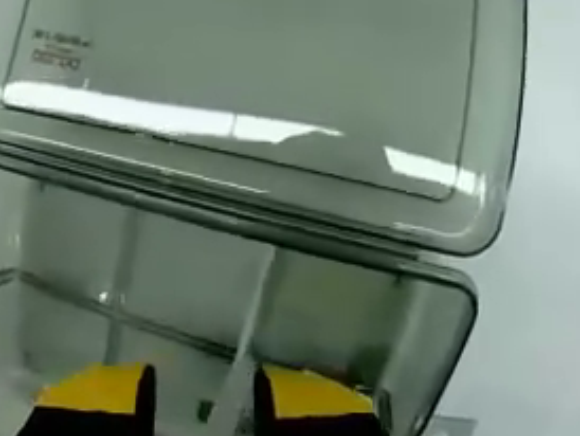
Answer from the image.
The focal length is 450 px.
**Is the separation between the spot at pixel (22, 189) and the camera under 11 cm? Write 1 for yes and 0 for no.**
0

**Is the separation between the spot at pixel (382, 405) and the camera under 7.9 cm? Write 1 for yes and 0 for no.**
0

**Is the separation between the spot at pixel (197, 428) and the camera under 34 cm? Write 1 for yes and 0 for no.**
1

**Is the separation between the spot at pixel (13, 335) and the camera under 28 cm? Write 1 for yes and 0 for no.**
1

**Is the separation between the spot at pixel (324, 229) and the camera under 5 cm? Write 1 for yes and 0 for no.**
0

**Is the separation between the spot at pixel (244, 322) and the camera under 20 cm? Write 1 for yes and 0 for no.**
1

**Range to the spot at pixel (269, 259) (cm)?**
14.8 cm

